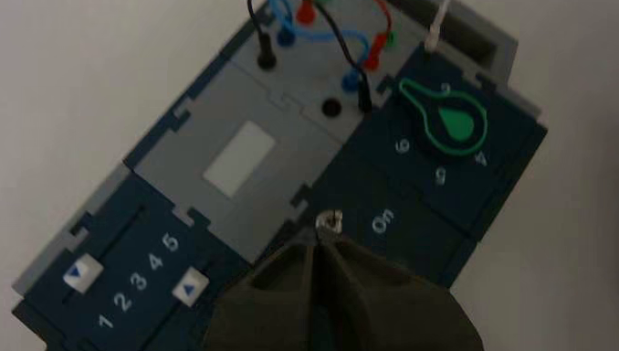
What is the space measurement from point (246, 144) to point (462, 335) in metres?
0.208

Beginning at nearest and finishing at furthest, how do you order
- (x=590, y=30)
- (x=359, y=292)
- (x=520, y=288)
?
1. (x=359, y=292)
2. (x=520, y=288)
3. (x=590, y=30)

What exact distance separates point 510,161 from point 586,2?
0.845 feet

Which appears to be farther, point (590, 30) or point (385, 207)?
point (590, 30)

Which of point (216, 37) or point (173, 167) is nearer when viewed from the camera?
point (173, 167)

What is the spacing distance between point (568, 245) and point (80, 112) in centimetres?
44.7

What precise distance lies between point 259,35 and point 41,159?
0.230 m

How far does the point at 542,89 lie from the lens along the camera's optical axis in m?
0.385

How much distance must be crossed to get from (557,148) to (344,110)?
229mm

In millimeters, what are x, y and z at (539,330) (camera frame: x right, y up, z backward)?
(193, -130, -339)

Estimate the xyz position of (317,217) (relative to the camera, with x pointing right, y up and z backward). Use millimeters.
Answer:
(5, -27, -255)

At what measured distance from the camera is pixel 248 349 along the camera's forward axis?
0.069 metres

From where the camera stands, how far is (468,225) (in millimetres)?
263

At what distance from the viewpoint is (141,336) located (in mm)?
230

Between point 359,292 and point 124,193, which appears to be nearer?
point 359,292

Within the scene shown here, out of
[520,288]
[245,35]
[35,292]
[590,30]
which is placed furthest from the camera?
[590,30]

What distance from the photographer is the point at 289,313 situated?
78 mm

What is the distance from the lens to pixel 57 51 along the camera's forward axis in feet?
1.147

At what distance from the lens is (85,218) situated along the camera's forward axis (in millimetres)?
242

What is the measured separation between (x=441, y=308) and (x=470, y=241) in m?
0.200

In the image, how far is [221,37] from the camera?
36.8 cm

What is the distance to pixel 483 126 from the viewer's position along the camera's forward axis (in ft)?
0.839

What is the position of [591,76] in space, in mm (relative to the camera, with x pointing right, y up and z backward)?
(272, 96, -393)
